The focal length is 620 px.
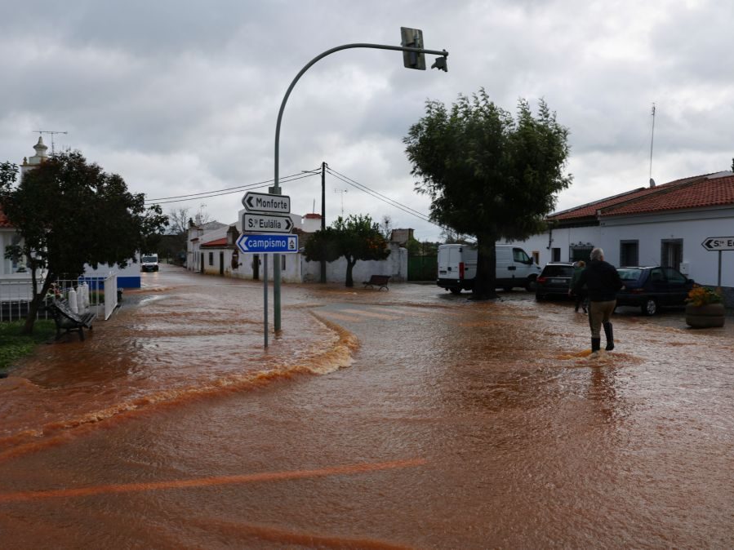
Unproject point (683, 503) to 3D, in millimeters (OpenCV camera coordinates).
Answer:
(2197, 1582, 4258)

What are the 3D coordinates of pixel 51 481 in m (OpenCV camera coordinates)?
(-2.37, 1.56, 4.67)

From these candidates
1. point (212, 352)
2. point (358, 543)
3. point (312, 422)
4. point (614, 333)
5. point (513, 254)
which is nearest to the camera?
point (358, 543)

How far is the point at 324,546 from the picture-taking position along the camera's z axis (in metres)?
3.65

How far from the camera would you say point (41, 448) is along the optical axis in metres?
5.44

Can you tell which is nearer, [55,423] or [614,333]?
[55,423]

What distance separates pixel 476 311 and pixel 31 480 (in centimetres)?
1546

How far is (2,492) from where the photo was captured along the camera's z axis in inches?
177

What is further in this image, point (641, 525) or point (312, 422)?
point (312, 422)

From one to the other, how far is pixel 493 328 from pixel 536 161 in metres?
9.74

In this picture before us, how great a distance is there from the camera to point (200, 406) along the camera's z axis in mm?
6954

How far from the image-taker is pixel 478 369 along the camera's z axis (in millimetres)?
9272

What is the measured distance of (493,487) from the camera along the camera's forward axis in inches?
179

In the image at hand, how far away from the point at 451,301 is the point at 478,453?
1807 cm

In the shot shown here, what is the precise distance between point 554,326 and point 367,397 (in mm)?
8711

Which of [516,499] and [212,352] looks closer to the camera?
[516,499]

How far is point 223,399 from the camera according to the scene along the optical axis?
287 inches

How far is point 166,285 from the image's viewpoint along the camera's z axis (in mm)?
34589

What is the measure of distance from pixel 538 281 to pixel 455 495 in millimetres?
19439

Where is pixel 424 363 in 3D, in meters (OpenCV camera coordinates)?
(0.91, 1.40, 9.73)

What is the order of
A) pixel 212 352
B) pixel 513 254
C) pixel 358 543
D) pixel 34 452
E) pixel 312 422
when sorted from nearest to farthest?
pixel 358 543 < pixel 34 452 < pixel 312 422 < pixel 212 352 < pixel 513 254

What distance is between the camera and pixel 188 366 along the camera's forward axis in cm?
906

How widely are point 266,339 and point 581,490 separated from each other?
7055 mm
